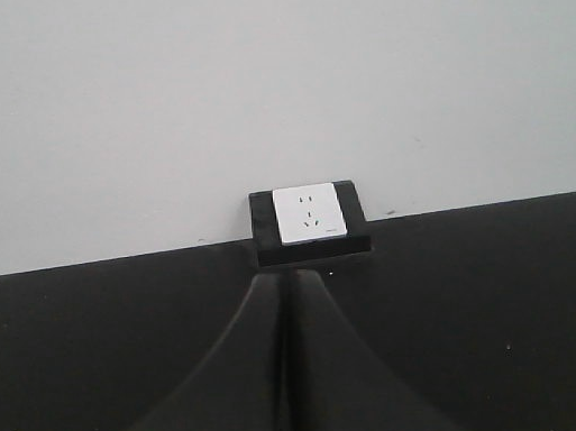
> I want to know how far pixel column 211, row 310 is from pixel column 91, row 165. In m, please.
0.254
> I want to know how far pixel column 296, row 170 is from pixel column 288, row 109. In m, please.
0.087
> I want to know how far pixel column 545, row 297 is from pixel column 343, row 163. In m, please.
0.305
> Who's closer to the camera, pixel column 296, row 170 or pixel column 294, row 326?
pixel column 294, row 326
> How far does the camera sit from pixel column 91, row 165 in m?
0.713
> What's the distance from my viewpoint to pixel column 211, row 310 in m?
0.629
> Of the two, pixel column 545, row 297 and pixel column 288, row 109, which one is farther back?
pixel column 288, row 109
